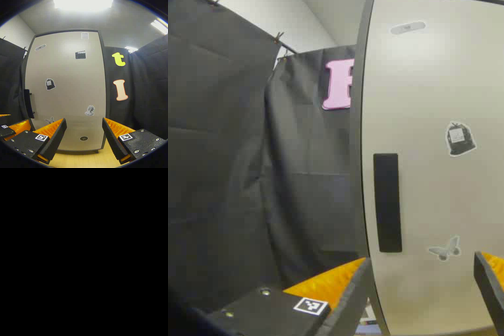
In terms of distance to the camera, between the surface at (268, 88) and the cabinet door at (468, 171) the larger belongs to the surface at (268, 88).
In camera coordinates, the surface at (339, 52) has a depth of 112.7cm.
Taking depth into account, the cabinet door at (468, 171) and the surface at (278, 16) are 213.3cm apart.
From the viewpoint of this photo, the surface at (302, 8) is 178.0cm away.
